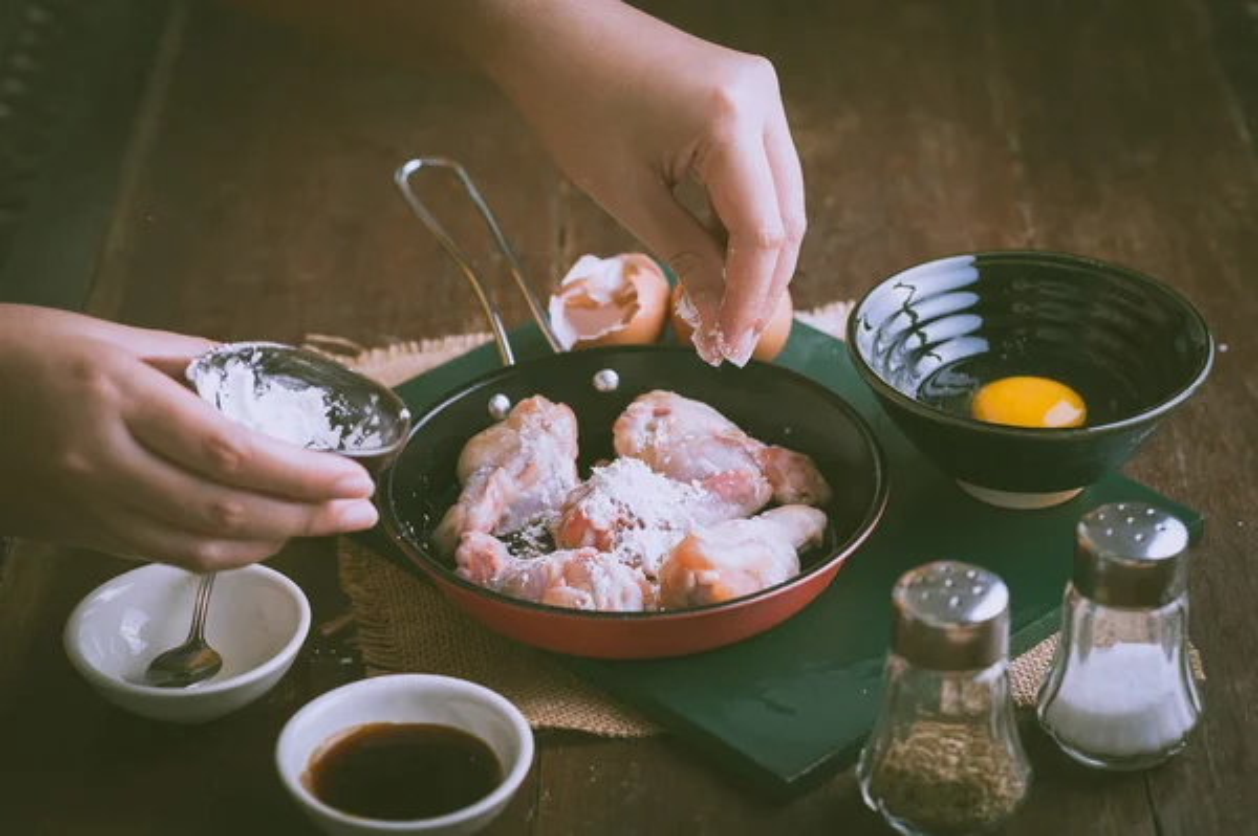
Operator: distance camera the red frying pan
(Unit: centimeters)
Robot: 95.6
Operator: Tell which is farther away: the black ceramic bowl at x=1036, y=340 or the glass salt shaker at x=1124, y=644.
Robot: black ceramic bowl
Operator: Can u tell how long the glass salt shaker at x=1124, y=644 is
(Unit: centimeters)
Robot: 8.2
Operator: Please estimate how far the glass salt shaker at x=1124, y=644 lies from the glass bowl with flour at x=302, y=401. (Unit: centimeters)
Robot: 27.4
